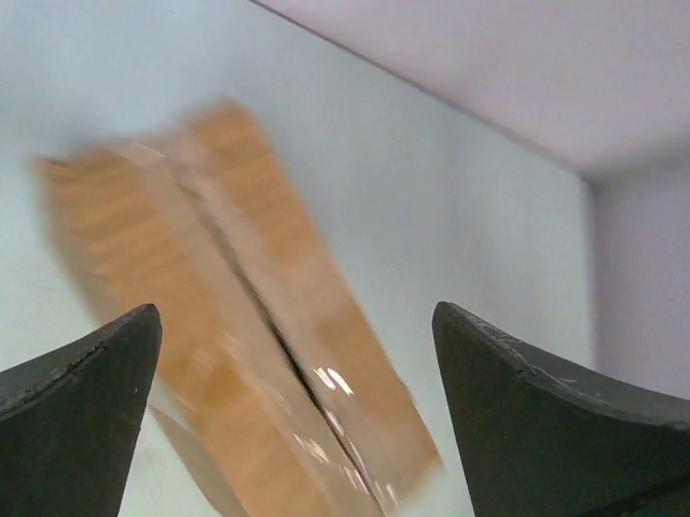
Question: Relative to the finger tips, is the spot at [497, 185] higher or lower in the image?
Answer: Higher

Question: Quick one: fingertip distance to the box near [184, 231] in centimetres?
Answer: Roughly 13.7 cm

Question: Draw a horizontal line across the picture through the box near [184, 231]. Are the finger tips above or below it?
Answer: Below

